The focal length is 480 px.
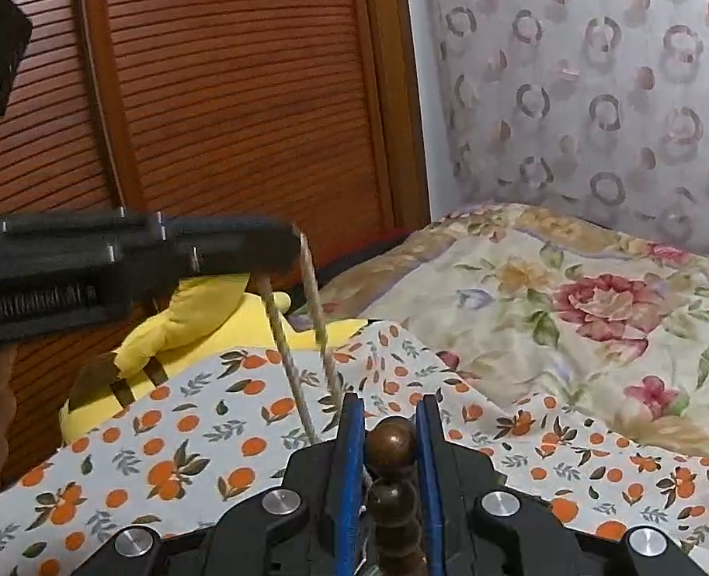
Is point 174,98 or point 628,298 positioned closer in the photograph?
point 174,98

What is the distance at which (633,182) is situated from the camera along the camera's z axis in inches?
65.35

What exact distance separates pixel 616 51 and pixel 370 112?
108.7 cm

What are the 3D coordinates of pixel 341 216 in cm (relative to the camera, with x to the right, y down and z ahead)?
(-3.5, -18.2, 122.2)

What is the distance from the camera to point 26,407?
28.89 inches

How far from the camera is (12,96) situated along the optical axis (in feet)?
2.009

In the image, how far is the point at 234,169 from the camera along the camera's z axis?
959 mm

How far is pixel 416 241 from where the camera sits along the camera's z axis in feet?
4.065

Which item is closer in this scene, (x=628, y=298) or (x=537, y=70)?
(x=628, y=298)

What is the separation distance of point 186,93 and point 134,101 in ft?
0.368

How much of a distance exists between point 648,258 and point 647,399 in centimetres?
54.3

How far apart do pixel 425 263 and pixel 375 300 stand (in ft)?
0.626

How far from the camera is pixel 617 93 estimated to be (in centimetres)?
155.0

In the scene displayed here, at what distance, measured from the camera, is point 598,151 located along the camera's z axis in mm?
1714

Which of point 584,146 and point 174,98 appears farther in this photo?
point 584,146

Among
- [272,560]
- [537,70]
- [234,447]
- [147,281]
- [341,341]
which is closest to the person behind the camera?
[272,560]

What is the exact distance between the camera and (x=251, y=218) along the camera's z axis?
0.519 ft

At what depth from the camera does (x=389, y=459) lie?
10.4 centimetres

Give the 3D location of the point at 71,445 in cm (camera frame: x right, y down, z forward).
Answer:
(-27.2, 14.7, 38.0)

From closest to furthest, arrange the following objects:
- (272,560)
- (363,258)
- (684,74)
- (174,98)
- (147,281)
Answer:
1. (272,560)
2. (147,281)
3. (174,98)
4. (363,258)
5. (684,74)

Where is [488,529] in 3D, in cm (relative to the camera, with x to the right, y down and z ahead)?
(2.2, 4.1, 7.2)

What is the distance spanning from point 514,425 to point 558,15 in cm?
168.8

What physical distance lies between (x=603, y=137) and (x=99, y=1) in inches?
70.20
